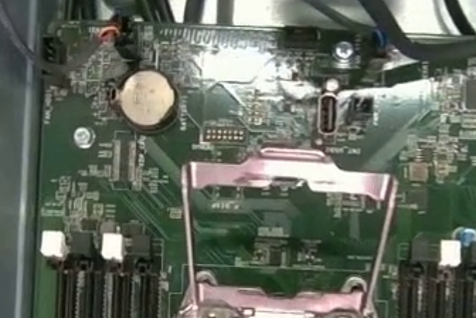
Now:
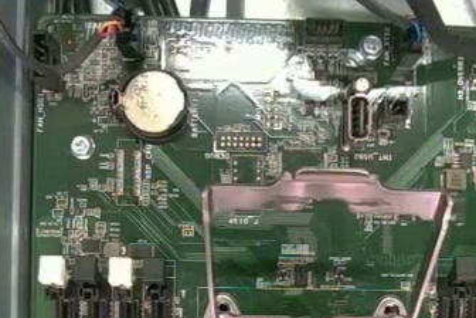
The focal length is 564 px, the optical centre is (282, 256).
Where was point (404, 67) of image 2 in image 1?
[373, 70]
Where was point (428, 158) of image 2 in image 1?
[393, 152]
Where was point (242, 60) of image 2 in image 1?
[227, 62]
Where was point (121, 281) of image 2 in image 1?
[112, 255]
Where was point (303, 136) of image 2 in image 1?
[280, 131]
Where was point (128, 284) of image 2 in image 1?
[119, 258]
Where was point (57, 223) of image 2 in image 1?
[60, 204]
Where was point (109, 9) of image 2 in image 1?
[110, 15]
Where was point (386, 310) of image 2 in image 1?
[351, 288]
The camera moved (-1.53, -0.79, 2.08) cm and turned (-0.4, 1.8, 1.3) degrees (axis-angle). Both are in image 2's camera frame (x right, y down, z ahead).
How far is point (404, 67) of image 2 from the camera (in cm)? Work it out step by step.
Match in image 1: (373, 70)
Lens distortion: small
Corrected for the turn = (373, 70) rotated by (0.4, -1.8, -1.3) degrees = (351, 65)
Disparity in x = 351 − 404 = -53 px
Pixels from centre = 351 − 282 = 69 px
Depth = (focal length × move right − pixels from centre × move ahead) / disparity = (564 × (-1.53) − 69 × 2.08) / (-53) = (-862.92 − 143.52) / (-53) = -1006.44 / (-53) = 19.0 cm
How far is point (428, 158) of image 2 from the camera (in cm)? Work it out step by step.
Match in image 1: (393, 152)
Lens distortion: small
Corrected for the turn = (393, 152) rotated by (0.4, -1.8, -1.3) degrees = (372, 146)
Disparity in x = 372 − 428 = -56 px
Pixels from centre = 372 − 282 = 90 px
Depth = (focal length × move right − pixels from centre × move ahead) / disparity = (564 × (-1.53) − 90 × 2.08) / (-56) = (-862.92 − 187.2) / (-56) = -1050.12 / (-56) = 18.8 cm
